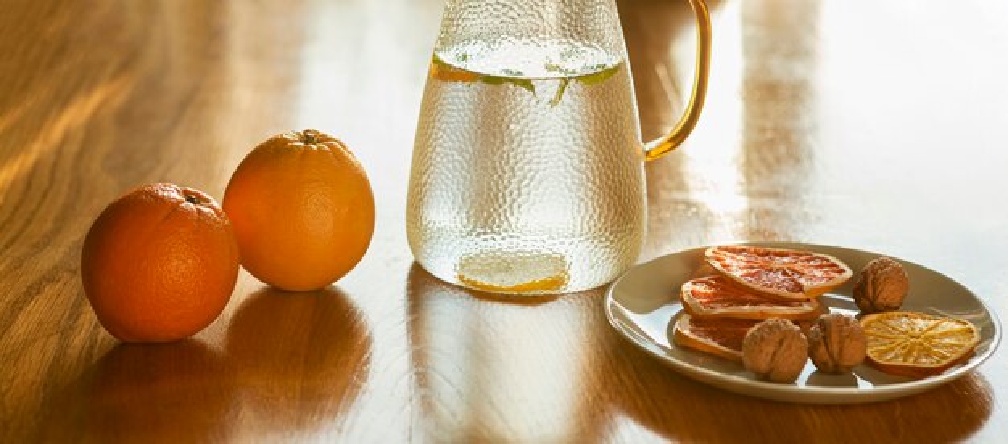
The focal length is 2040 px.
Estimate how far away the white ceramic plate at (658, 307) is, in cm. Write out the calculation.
Endpoints: (604, 312), (1001, 332)
Real size ≈ 20.3 cm
Size in the image = sqrt((1001 - 604)^2 + (332 - 312)^2) = 398 px
Depth = focal length * real size / size in the image = 2040 * 20.3 / 398 = 104.1 cm
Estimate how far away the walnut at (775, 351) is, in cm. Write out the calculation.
Endpoints: (741, 350), (808, 350)
Real size ≈ 3.2 cm
Size in the image = 808 - 741 = 67 px
Depth = focal length * real size / size in the image = 2040 * 3.2 / 67 = 97.4 cm
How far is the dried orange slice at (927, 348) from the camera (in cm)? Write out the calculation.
Endpoints: (863, 332), (981, 340)
Real size ≈ 5.8 cm
Size in the image = sqrt((981 - 863)^2 + (340 - 332)^2) = 118 px
Depth = focal length * real size / size in the image = 2040 * 5.8 / 118 = 100.3 cm
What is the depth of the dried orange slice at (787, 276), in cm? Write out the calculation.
Endpoints: (704, 259), (853, 275)
Real size ≈ 7.9 cm
Size in the image = sqrt((853 - 704)^2 + (275 - 259)^2) = 150 px
Depth = focal length * real size / size in the image = 2040 * 7.9 / 150 = 107.4 cm
